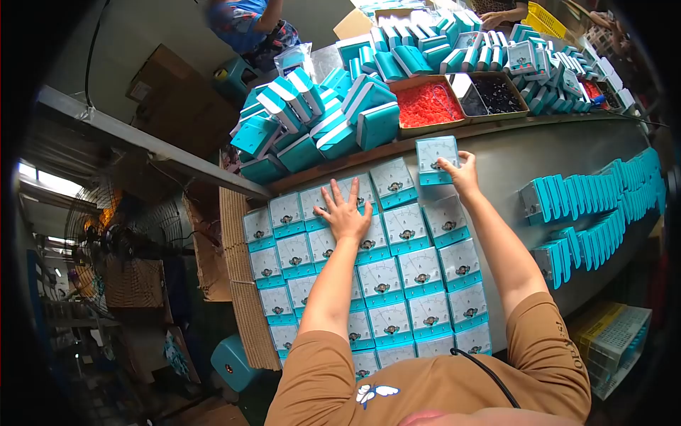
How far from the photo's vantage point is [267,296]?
583 mm

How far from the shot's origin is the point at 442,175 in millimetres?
471

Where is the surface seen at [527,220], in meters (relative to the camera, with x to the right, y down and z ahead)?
(0.539, 0.004, 0.495)

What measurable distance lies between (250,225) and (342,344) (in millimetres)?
485

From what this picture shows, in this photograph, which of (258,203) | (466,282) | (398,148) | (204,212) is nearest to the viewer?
(466,282)

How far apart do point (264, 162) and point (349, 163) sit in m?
0.237

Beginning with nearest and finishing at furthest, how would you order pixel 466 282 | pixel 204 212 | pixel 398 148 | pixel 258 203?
pixel 466 282 → pixel 398 148 → pixel 258 203 → pixel 204 212

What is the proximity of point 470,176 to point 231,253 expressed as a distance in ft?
2.437

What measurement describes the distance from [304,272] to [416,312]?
0.315 metres

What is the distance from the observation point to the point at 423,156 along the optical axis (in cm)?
48.8

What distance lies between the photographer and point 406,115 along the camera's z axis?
56.1 cm

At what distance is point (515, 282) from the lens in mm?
272

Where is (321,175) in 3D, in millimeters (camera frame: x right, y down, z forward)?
(-77, -124, 595)

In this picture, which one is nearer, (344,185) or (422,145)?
(422,145)

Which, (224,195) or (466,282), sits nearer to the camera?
(466,282)

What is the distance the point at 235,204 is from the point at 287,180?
235 millimetres

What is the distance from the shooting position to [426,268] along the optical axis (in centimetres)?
50.7

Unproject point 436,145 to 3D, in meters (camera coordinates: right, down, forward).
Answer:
(0.208, -0.177, 0.473)

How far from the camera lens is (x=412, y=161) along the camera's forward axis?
586 mm

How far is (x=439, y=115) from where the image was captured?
0.529 meters

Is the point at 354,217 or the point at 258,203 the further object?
the point at 258,203

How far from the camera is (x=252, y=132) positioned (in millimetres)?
523

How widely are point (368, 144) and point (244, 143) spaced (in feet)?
1.104
